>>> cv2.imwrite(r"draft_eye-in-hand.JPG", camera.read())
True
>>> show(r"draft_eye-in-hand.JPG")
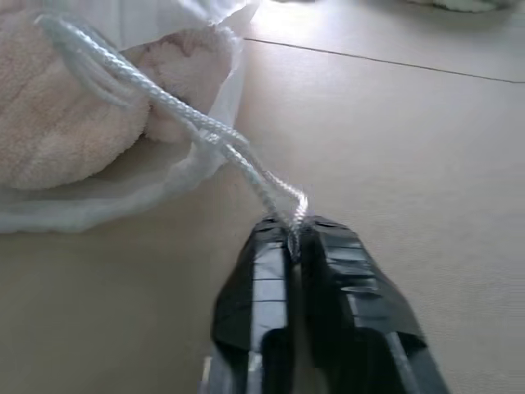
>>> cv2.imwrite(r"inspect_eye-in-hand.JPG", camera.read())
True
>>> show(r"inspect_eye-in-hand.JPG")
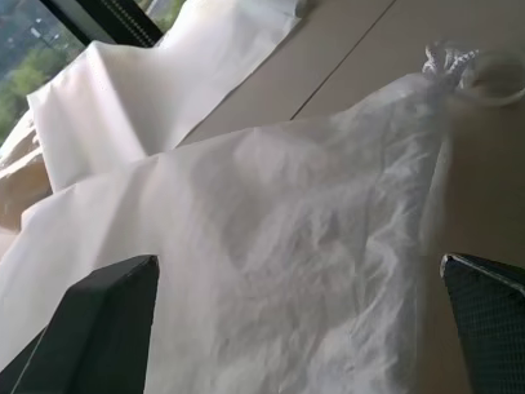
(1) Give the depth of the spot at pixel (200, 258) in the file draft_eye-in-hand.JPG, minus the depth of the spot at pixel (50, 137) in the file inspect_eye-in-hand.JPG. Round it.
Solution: -29 centimeters
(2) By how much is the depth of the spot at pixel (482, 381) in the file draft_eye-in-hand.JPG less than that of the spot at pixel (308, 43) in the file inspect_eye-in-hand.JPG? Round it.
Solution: 24 centimeters
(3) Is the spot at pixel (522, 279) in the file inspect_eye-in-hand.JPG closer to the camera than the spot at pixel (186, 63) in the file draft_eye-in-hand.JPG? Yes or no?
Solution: Yes
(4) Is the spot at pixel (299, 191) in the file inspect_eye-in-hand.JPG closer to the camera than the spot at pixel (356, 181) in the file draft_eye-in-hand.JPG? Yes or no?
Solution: No
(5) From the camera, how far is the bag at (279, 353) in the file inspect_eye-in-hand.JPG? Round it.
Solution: Approximately 13 centimeters
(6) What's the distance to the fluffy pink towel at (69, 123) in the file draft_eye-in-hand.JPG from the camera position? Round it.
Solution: Approximately 10 centimeters
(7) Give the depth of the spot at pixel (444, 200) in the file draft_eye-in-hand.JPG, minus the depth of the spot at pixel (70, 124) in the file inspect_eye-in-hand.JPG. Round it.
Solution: -27 centimeters
